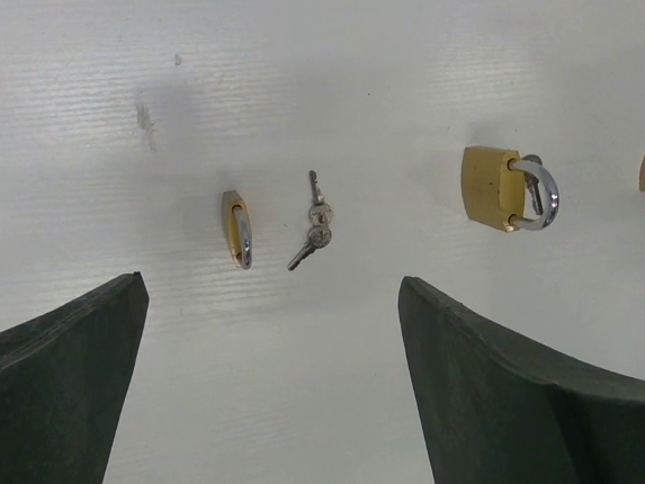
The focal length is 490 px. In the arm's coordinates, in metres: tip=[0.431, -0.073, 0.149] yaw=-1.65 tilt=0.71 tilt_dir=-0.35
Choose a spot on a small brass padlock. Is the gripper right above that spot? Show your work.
Small brass padlock: at (238, 230)
Where the gripper would land: (236, 217)
Gap right in the image ~ 0.001 m
Gap up in the image ~ -0.007 m
Image right, in the arm's axes = (cos(yaw), sin(yaw)) = (cos(-1.65), sin(-1.65)) = (-0.079, -0.997)
Image up, in the arm's axes = (-sin(yaw), cos(yaw)) = (0.997, -0.079)
Move = gap right * image right + gap up * image up = 0.001 * (-0.079, -0.997) + (-0.007) * (0.997, -0.079) = (-0.007, 0.000) m
Target = tip + move = (0.431, -0.073) + (-0.007, 0.000) = (0.424, -0.073) m
Distance to move = sqrt((-0.007)**2 + 0.000**2) = 0.007 m
Lined up (within 0.02 m)? 0.007 < 0.02, so yes
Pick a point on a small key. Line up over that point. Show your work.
Small key: at (320, 234)
Where the gripper would land: (236, 217)
Gap right in the image ~ 0.055 m
Gap up in the image ~ -0.019 m
Image right, in the arm's axes = (cos(yaw), sin(yaw)) = (cos(-1.65), sin(-1.65)) = (-0.079, -0.997)
Image up, in the arm's axes = (-sin(yaw), cos(yaw)) = (0.997, -0.079)
Move = gap right * image right + gap up * image up = 0.055 * (-0.079, -0.997) + (-0.019) * (0.997, -0.079) = (-0.023, -0.053) m
Target = tip + move = (0.431, -0.073) + (-0.023, -0.053) = (0.408, -0.126) m
Distance to move = sqrt((-0.023)**2 + (-0.053)**2) = 0.058 m
Already lined up (within 0.02 m)? 0.058 >= 0.02, so no
